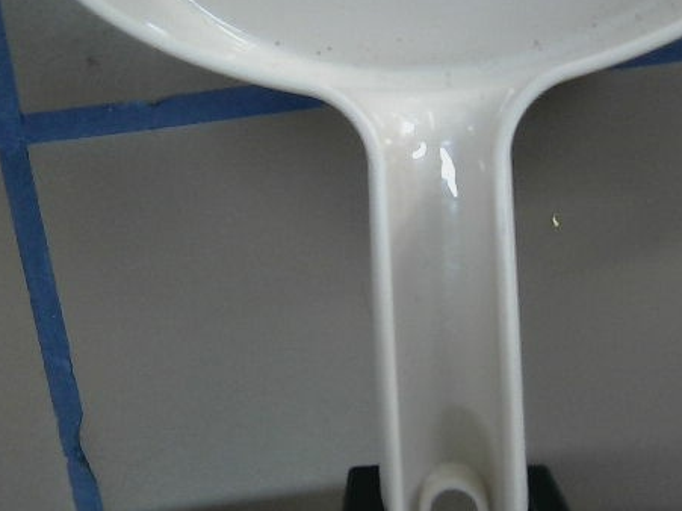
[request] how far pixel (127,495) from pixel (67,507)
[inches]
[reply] The straight-line distance between pixel (127,495) and pixel (67,507) is 0.9 inches.
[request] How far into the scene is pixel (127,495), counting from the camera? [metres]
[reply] Seen from the camera, pixel (127,495) lies at a depth of 0.259 metres.
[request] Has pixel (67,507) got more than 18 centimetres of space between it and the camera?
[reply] Yes.
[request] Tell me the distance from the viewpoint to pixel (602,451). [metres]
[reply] Seen from the camera, pixel (602,451) lies at a depth of 0.239 metres.
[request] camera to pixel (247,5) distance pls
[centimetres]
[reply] The estimated depth of pixel (247,5) from the camera is 18.2 centimetres.
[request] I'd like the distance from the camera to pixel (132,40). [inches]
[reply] The estimated depth of pixel (132,40) from the camera is 9.1 inches.
